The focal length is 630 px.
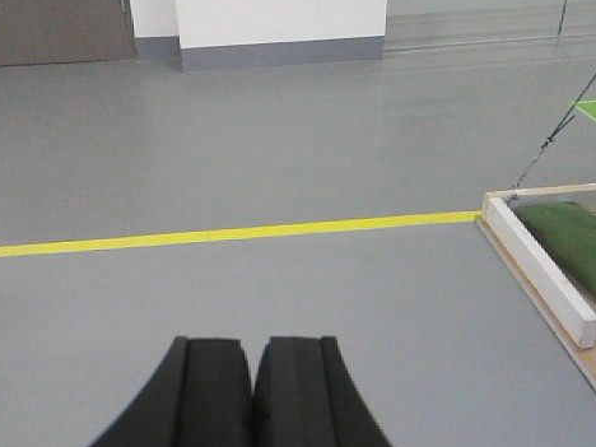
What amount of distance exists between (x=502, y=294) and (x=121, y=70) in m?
2.161

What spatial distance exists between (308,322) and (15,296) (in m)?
0.737

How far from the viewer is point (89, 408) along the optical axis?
1241 mm

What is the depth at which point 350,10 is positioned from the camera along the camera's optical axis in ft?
9.452

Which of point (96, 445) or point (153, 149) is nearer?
point (96, 445)

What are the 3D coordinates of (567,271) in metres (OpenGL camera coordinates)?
(0.635, -0.115, -1.543)

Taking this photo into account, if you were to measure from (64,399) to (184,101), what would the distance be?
5.318 feet

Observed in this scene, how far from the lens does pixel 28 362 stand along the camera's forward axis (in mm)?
1348

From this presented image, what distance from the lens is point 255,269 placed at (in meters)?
1.621

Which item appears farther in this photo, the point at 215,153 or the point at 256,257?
the point at 215,153

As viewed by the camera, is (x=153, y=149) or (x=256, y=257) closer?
(x=256, y=257)

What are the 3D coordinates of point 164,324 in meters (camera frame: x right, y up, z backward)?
(-0.309, -0.234, -1.446)

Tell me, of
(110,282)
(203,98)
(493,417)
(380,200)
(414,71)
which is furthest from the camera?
(414,71)

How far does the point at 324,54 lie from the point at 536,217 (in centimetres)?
160.7

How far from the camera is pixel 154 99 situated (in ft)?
8.648

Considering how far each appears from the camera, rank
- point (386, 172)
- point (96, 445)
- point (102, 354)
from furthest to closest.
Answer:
point (386, 172)
point (102, 354)
point (96, 445)

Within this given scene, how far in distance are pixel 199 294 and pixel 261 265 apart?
0.191 meters

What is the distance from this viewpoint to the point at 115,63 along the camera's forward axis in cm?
306.9

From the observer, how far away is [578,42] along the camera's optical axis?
3.083 metres

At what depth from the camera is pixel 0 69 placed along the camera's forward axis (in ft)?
9.955

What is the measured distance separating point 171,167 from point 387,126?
812 mm

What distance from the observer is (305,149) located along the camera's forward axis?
2206 mm

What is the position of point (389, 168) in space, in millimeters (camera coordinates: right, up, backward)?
(295, 178, -2072)
